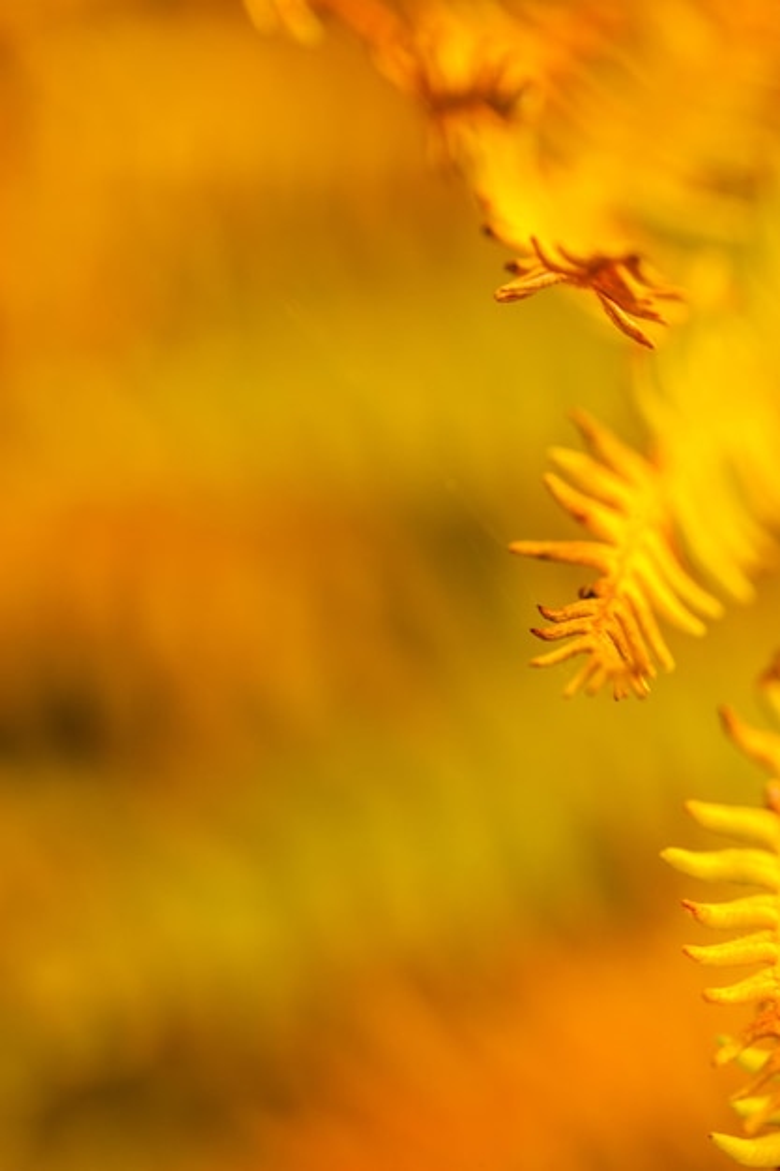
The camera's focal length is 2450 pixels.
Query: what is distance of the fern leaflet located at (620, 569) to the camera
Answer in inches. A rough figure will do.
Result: Roughly 11 in
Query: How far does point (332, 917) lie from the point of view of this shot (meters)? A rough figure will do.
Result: Roughly 0.27 m
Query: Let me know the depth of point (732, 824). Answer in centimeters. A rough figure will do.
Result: Roughly 28 cm
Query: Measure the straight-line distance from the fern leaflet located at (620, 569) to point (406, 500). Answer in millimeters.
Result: Roughly 27 mm
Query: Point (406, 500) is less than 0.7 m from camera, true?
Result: Yes
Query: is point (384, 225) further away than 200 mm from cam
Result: Yes
